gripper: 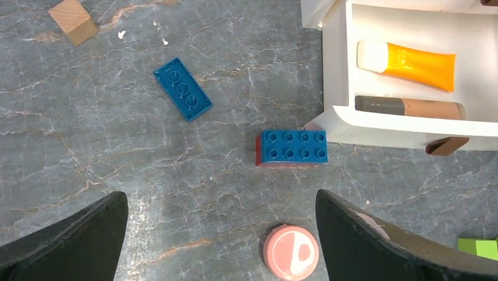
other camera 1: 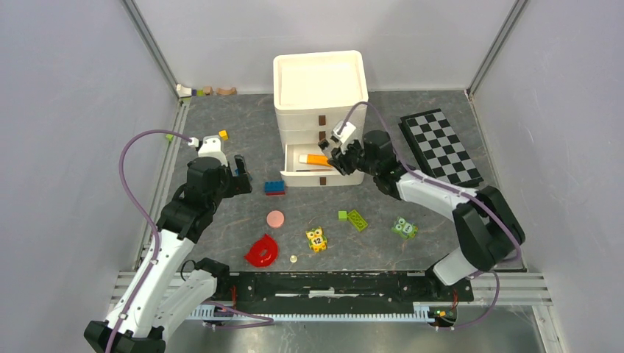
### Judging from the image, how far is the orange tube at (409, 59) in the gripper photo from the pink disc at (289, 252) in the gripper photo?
0.25 m.

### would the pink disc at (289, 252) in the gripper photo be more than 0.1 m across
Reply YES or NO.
NO.

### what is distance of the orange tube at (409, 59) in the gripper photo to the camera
0.35 m.

